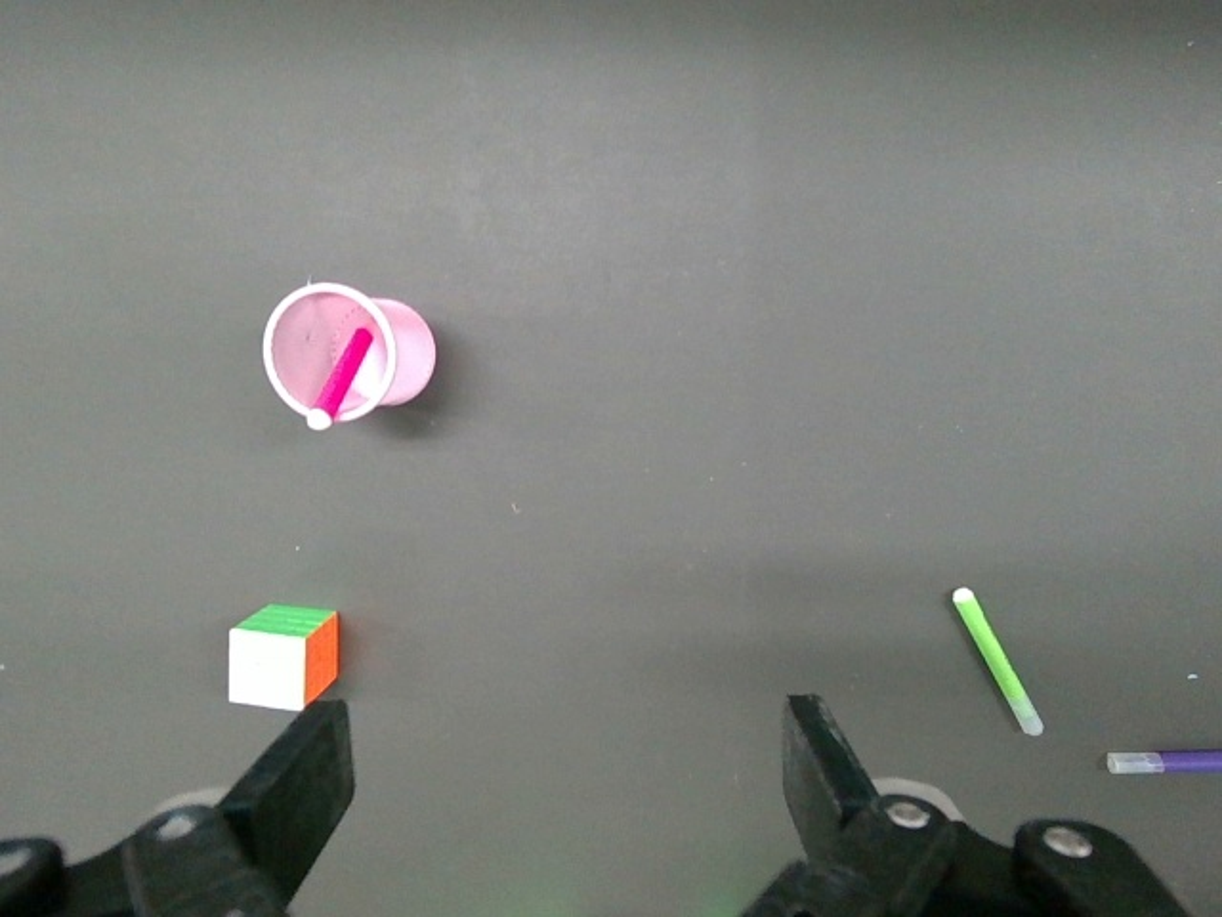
**Would it be wrong to say the cube puzzle at (287, 648) is in the right half of the picture?**
yes

**If you number the objects in this photo along a horizontal line so that the cube puzzle at (287, 648) gets a larger number than the marker at (965, 600), do you start counting from the right or left?**
right

**Which way could the marker at (965, 600) slide in the image and risk hitting the cup at (316, 319), right or left?**
left

**If this picture were projected onto a translucent screen, which side would the cup at (316, 319) be on for someone watching from behind it: left or right?**
right

